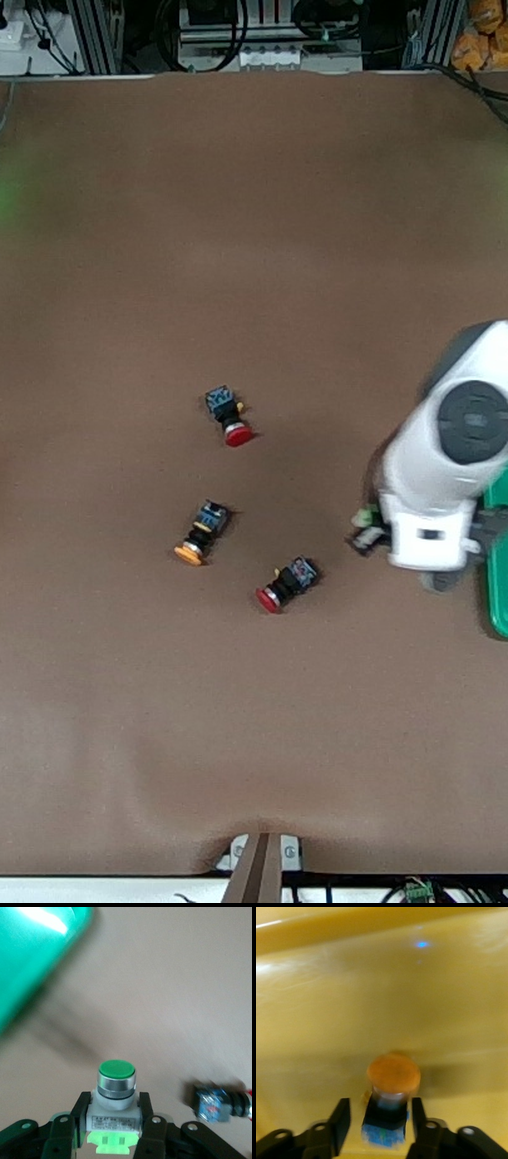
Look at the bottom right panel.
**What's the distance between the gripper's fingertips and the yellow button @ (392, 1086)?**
Around 3.4 centimetres, I'd say.

